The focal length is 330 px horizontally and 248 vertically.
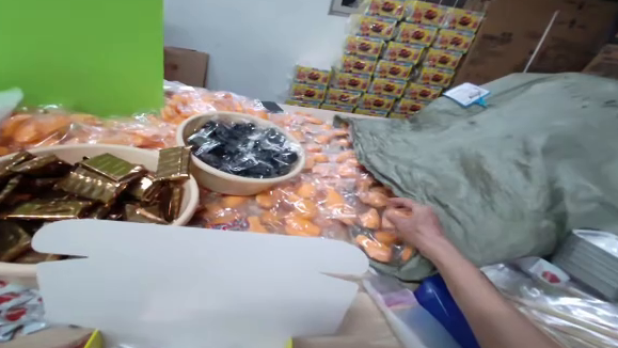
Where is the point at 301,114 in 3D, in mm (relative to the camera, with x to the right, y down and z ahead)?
(-30, -278, 1133)

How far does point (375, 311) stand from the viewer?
483 millimetres

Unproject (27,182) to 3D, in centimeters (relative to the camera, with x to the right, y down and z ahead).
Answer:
(-39.7, 1.4, 46.0)

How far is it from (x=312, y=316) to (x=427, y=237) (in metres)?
0.193

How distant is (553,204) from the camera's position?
21.70 inches

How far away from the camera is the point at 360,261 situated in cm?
30.3

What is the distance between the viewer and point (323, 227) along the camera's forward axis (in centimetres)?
59.9

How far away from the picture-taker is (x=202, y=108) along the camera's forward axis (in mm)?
798

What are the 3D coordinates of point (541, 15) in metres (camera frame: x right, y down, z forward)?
(1.222, -1.110, 1.683)

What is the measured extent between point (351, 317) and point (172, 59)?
6.768ft

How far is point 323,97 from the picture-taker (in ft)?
6.235

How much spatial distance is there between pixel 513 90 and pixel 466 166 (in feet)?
1.250

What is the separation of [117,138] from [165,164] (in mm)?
180

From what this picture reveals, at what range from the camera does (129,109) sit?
2.539 ft

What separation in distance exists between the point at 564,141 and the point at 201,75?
1.920 meters

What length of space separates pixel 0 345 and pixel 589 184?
2.626 feet

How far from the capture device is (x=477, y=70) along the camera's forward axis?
188.9 centimetres

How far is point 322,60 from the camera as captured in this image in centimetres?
176.8
